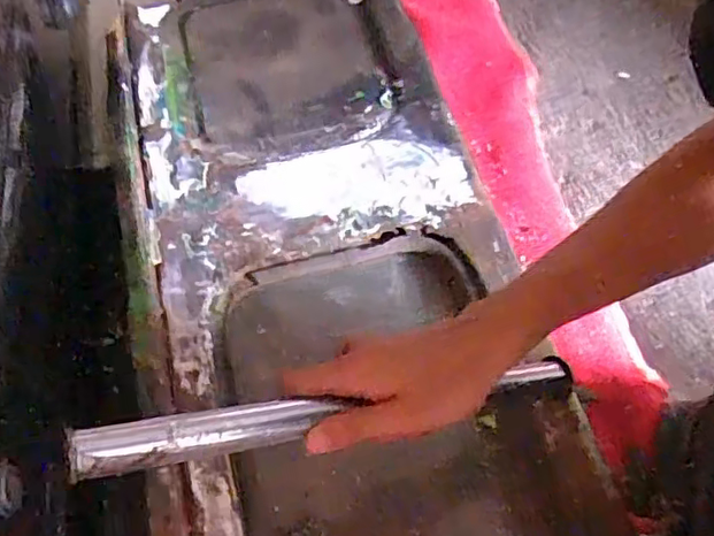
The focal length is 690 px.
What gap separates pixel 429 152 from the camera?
0.766 metres

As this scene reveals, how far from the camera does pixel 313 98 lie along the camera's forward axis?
2.708ft

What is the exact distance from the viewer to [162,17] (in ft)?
2.945

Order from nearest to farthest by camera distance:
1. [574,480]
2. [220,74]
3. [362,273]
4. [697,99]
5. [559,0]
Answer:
[574,480]
[362,273]
[220,74]
[697,99]
[559,0]

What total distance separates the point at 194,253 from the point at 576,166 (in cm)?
120.0

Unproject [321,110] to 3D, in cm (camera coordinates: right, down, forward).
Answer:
(-4.2, -18.4, 81.5)

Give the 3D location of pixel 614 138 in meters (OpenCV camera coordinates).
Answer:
(0.621, -0.313, 1.716)

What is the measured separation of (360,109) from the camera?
2.670 ft

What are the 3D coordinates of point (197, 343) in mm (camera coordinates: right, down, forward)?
(-153, 72, 658)

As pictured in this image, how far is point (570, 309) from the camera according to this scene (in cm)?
44.7

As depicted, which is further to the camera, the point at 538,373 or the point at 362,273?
the point at 362,273

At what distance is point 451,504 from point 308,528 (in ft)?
0.406

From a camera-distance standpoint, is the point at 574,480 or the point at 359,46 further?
the point at 359,46

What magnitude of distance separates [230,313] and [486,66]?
1.601ft

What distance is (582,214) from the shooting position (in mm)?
1638

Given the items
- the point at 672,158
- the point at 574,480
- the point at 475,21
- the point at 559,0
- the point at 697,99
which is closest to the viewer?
the point at 672,158

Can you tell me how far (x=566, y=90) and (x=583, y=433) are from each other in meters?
1.329

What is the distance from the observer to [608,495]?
0.589 meters

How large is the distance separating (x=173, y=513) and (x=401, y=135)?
46.1 cm

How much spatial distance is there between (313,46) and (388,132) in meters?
0.180

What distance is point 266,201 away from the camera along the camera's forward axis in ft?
2.441

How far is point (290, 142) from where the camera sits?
2.590 feet

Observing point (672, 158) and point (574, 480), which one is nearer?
point (672, 158)
